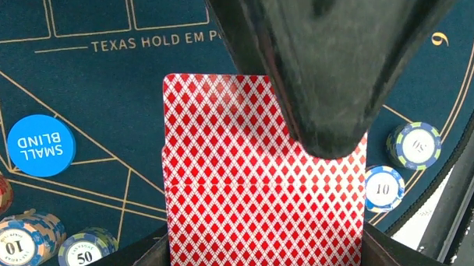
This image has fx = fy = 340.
Q1. How much jaw opening does the blue small-blind disc at (40, 145) require?
A. 5.2 cm B. 3.2 cm C. 8.4 cm
A1. A.

